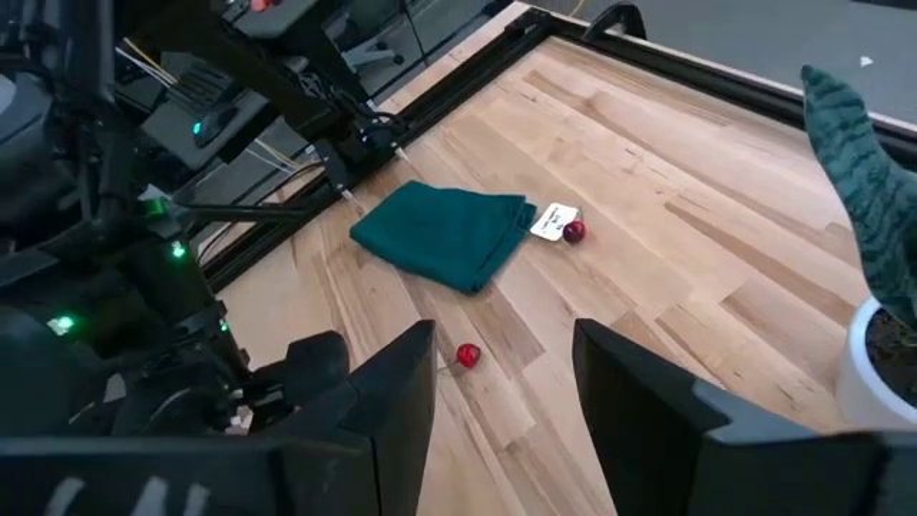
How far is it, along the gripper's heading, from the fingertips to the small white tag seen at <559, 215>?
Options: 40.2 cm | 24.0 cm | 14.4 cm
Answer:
40.2 cm
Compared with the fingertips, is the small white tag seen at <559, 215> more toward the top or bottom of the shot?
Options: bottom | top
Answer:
top
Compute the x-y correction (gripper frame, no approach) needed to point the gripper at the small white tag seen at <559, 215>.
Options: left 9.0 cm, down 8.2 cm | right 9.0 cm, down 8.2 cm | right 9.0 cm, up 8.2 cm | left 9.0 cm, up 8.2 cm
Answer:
right 9.0 cm, down 8.2 cm
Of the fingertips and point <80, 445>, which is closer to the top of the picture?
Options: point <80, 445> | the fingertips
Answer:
the fingertips
